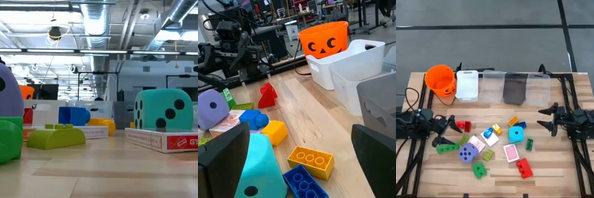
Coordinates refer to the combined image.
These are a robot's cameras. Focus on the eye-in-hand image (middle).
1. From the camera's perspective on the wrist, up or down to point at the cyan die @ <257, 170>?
down
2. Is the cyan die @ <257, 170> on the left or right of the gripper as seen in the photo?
left
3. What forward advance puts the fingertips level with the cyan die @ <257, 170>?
roughly 0.060 m
